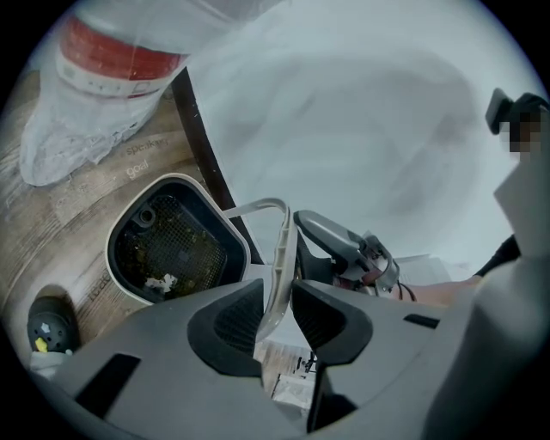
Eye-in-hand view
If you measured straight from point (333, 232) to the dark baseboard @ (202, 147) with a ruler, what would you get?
around 42.2 cm
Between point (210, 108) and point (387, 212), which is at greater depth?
point (387, 212)
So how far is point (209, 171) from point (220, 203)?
around 12.1 cm
